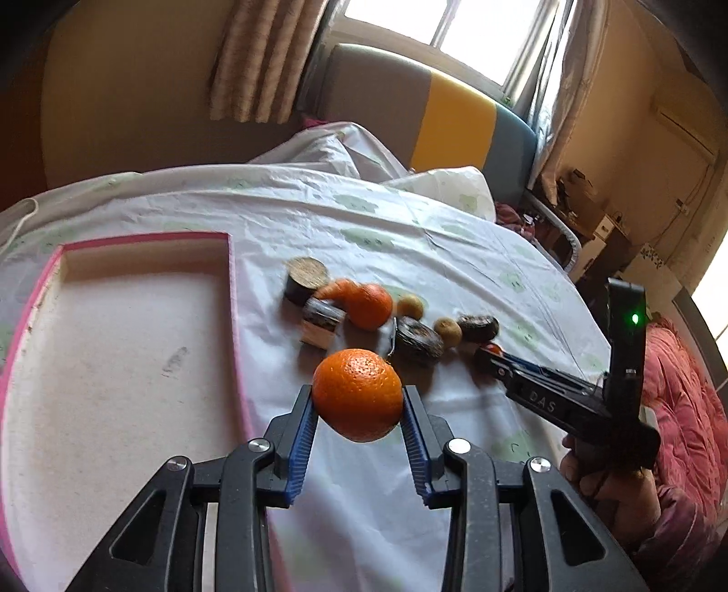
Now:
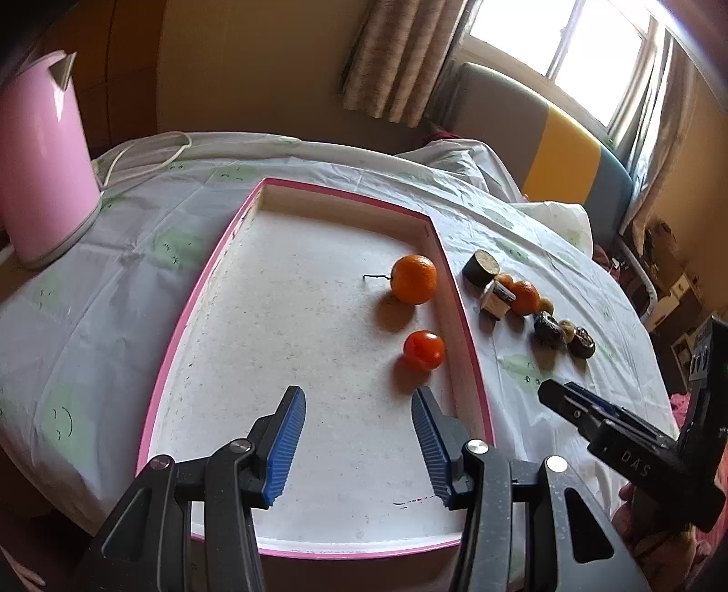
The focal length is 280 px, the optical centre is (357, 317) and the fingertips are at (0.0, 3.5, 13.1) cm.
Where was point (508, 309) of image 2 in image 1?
[335, 334]
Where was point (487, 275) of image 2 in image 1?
[307, 291]
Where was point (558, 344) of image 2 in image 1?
[428, 360]
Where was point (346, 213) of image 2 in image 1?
[156, 256]
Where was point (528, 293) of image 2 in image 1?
[371, 302]
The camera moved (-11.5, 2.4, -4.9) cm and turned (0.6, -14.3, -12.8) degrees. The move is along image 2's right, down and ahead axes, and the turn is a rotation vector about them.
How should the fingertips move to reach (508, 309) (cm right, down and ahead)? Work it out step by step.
Match in image 1: (335, 334)
Lens distortion: too large to triangulate
Depth ≈ 23.8 cm
Right of the camera ≈ 14.2 cm
Down from the camera ≈ -0.8 cm
Offset = (right, down, depth) - fingertips = (14.2, -0.8, 23.8) - (0.0, 3.5, 13.1) = (14.2, -4.3, 10.7) cm
Between the fingers? no
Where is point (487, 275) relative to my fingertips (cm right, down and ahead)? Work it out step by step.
Match in image 1: (307, 291)
Lens distortion: too large to triangulate
Depth ≈ 26.7 cm
Right of the camera ≈ 13.5 cm
Down from the camera ≈ -4.4 cm
Offset = (right, down, depth) - fingertips = (13.5, -4.4, 26.7) - (0.0, 3.5, 13.1) = (13.5, -7.9, 13.6) cm
Between the fingers? no
